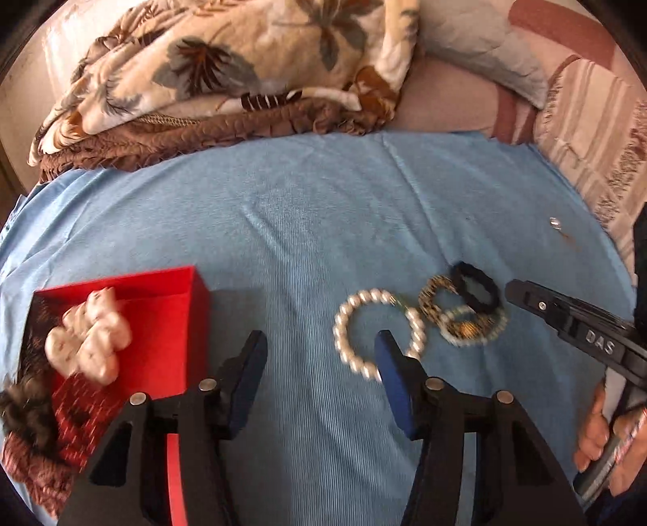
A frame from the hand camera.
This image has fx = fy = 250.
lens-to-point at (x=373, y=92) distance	30.9 cm
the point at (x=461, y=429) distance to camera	5.0 cm
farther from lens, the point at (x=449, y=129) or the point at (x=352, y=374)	The point at (x=449, y=129)
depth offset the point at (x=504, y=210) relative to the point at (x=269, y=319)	7.5 cm
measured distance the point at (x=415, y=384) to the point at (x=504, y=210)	29.4 cm
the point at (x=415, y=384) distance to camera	7.3 cm
